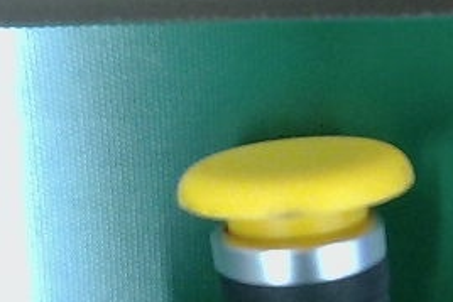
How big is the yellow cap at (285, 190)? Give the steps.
Physical span ≈ 3.9 cm
Edge pixels: (178, 190), (403, 190)
Apparent span = 403 - 178 = 225 px
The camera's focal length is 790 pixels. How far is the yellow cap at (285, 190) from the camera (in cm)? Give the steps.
Depth = focal length × physical span / apparent span = 790 × 3.9 / 225 = 13.7 cm
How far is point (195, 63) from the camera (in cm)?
15.1
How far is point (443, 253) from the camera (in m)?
0.15
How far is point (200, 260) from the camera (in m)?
0.16
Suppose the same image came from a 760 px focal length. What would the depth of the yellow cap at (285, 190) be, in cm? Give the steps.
Depth = focal length × physical span / apparent span = 760 × 3.9 / 225 = 13.2 cm
